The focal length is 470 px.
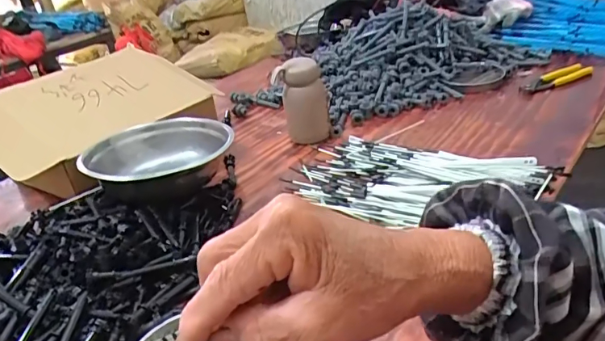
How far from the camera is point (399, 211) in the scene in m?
0.572

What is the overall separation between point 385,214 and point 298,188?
0.399 feet

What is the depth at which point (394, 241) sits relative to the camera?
0.231m

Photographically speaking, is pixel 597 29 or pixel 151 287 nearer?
pixel 151 287

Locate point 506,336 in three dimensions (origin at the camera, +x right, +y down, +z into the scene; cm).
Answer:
(10.0, 8.1, 23.2)

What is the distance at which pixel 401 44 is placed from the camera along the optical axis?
3.233 ft

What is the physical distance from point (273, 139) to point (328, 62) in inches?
9.91

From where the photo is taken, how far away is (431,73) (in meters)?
0.948

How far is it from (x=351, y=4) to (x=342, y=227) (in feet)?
3.733

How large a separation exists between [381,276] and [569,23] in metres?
1.068

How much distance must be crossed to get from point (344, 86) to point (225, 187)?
14.89 inches

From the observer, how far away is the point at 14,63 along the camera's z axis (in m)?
1.863

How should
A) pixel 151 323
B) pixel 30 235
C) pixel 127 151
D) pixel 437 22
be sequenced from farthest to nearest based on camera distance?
pixel 437 22 → pixel 127 151 → pixel 30 235 → pixel 151 323

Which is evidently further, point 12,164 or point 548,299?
point 12,164

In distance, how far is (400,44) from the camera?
0.987 m

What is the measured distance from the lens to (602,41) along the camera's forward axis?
100.7 centimetres

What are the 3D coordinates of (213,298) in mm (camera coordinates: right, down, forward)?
(-41, 59, 218)

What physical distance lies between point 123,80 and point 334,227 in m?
0.820

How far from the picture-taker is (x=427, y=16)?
3.298ft

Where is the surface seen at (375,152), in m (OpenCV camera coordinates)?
(0.106, -0.026, 0.684)

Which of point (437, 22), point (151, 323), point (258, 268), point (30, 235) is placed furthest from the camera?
point (437, 22)

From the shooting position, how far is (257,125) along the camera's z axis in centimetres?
95.5

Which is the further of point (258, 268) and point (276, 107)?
point (276, 107)
